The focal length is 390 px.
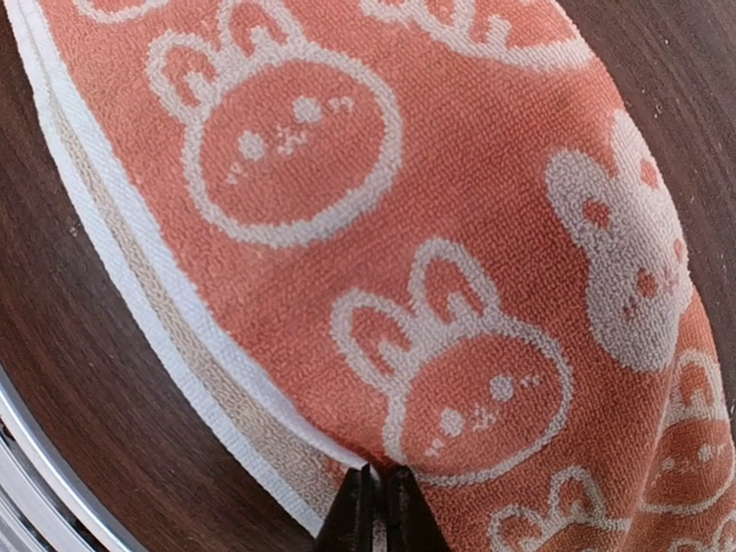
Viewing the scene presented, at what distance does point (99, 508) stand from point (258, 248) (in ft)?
0.346

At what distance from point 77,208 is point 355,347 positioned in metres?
0.080

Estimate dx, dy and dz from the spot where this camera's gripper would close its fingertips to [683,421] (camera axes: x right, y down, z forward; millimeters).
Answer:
(101, -6, 2)

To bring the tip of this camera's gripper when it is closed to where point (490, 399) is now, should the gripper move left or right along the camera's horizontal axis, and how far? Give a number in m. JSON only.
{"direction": "right", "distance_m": 0.026}

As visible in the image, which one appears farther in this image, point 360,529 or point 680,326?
point 680,326

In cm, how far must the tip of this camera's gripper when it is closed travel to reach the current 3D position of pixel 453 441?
2.3

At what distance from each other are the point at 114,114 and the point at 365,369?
0.086 m

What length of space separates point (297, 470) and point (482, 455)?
1.85 inches

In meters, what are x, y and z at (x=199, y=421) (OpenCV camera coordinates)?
(-0.045, 0.038, 0.090)

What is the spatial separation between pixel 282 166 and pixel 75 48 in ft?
0.234

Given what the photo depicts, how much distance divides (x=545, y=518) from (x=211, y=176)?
0.126 m

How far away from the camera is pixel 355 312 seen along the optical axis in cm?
8.4

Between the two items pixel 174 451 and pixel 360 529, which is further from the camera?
pixel 174 451

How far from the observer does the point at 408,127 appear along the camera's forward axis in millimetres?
81

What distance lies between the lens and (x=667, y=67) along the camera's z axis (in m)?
0.094

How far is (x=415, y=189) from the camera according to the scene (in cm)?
8.2

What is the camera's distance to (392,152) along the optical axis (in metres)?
0.081

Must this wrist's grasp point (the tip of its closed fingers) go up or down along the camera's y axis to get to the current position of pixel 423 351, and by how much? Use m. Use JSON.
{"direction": "up", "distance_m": 0.037}

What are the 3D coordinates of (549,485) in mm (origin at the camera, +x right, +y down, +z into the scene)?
(49, 60, 91)

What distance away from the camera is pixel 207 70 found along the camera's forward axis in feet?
0.252

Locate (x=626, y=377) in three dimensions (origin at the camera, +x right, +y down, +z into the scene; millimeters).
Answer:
(66, 27, 84)

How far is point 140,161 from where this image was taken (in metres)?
0.077

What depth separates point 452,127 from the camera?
8.1cm

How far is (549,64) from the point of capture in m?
0.077
